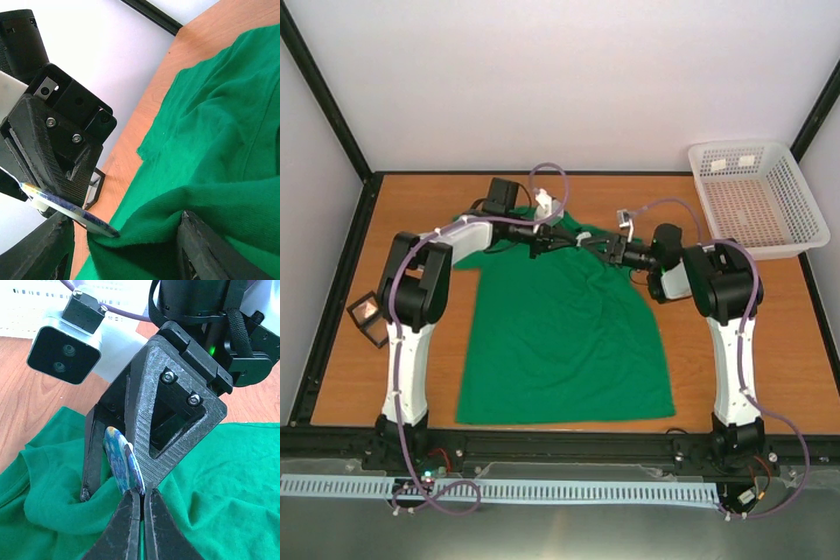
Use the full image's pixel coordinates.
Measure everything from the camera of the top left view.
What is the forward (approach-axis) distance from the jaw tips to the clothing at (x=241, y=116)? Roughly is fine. 12cm
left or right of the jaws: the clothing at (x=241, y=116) right
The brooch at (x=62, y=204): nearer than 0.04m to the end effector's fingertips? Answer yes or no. yes
